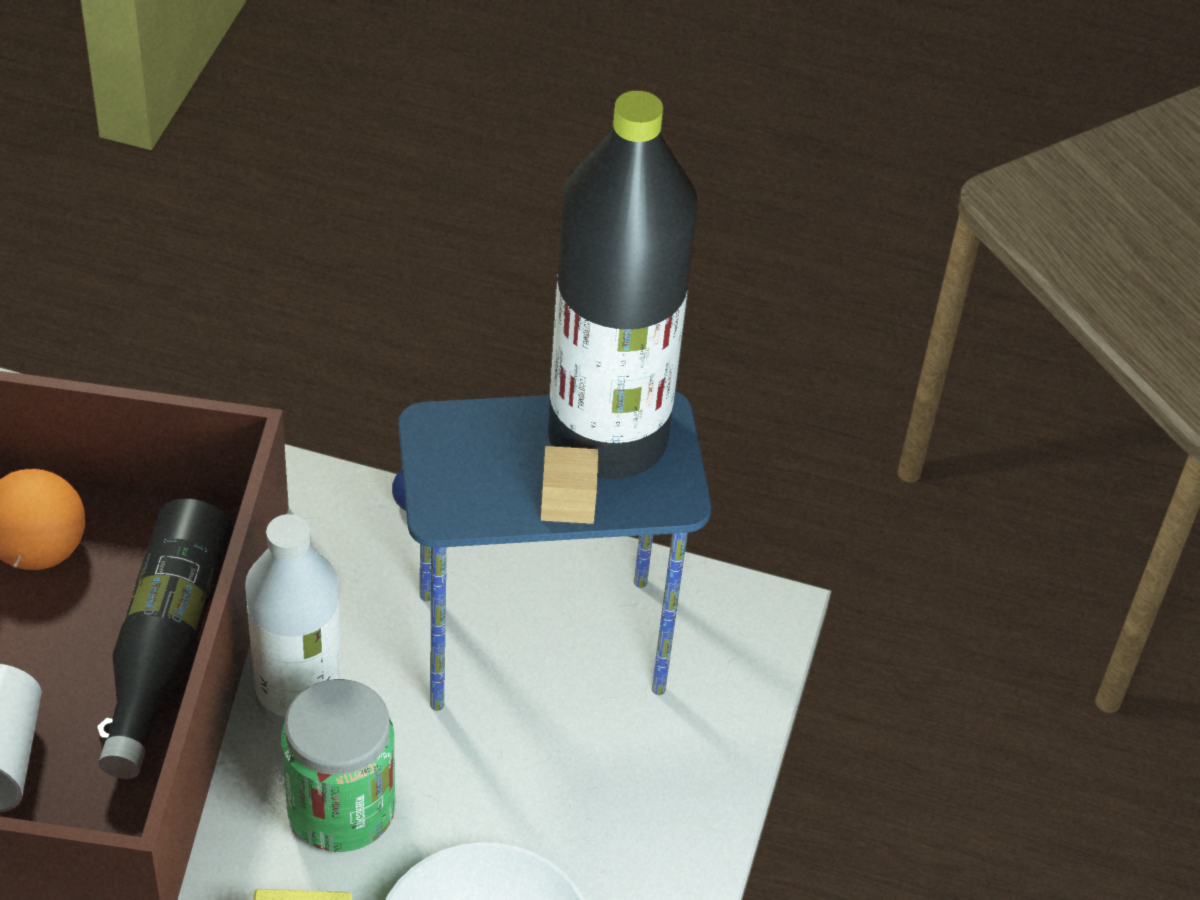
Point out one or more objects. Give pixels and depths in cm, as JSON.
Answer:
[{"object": "bottle", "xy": [291, 618], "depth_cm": 168.5}]

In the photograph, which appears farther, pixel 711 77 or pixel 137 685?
pixel 711 77

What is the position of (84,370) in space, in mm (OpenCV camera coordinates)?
(-628, -97, 2882)

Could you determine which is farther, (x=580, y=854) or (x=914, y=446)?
(x=914, y=446)

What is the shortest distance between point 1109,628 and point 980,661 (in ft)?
0.538

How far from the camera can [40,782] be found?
1.744 meters

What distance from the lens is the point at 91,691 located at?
1799 mm

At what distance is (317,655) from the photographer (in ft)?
5.671

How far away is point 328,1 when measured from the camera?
11.033 ft

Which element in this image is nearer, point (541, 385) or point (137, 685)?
point (137, 685)

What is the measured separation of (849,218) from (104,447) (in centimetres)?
147.6

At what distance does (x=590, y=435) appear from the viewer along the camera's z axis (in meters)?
1.652

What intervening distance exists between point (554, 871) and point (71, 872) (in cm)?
33.7

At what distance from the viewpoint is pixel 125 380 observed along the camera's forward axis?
2.875 meters

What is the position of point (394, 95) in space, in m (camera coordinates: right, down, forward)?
(-0.282, -0.486, 3.241)

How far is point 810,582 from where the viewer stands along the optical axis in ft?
8.974

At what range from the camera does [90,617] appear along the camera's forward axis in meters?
1.843

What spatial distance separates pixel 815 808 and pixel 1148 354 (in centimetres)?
60.1
